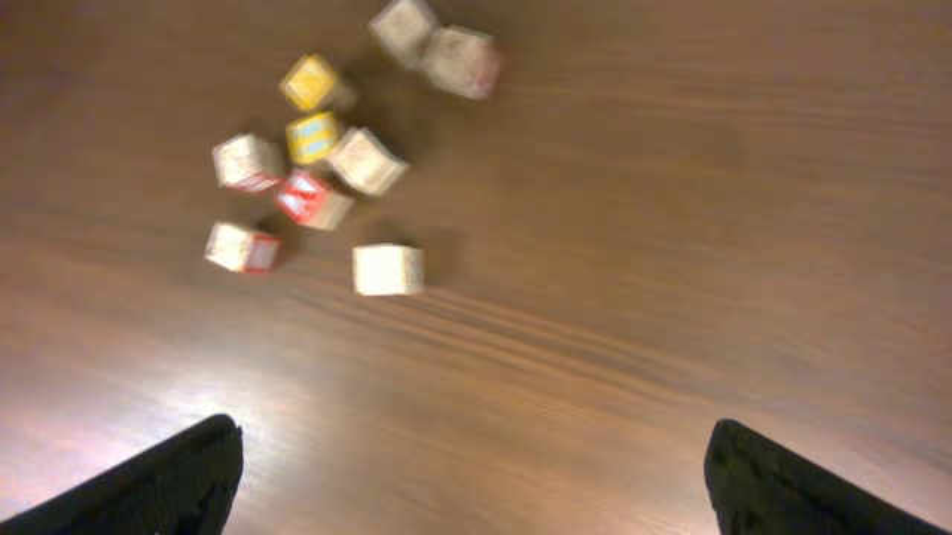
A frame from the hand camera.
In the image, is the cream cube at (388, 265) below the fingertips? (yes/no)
No.
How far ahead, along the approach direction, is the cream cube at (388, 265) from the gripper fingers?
About 21.4 centimetres, forward only.
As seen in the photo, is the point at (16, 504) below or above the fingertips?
In the photo, the point at (16, 504) is below the fingertips.
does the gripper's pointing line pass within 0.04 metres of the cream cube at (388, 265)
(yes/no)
no
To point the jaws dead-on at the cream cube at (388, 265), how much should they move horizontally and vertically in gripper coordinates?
Shift 5.5 centimetres to the left and 5.9 centimetres down.
